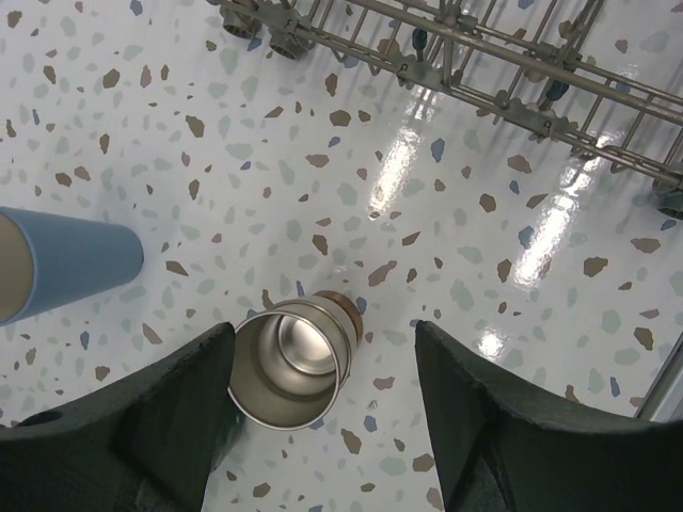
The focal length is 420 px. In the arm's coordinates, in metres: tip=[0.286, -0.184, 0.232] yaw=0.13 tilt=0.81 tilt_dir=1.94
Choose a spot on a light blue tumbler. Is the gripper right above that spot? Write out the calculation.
Light blue tumbler: pixel (60, 260)
Spot straight below the gripper: (394, 273)
Error right in the image ≈ -0.232 m
Error up in the image ≈ 0.013 m
Image right, in the arm's axes = (cos(yaw), sin(yaw)) = (cos(0.13), sin(0.13)) = (0.992, 0.130)
Image up, in the arm's axes = (-sin(yaw), cos(yaw)) = (-0.130, 0.992)
Move = error right × image right + error up × image up = -0.232 × (0.992, 0.130) + 0.013 × (-0.130, 0.992) = (-0.232, -0.017) m
New position = tip + move = (0.286, -0.184) + (-0.232, -0.017) = (0.054, -0.201) m
Distance to move = √((-0.232)² + (-0.017)²) = 0.233 m
Lined up (within 0.02 m)? 0.233 ≥ 0.02, so no
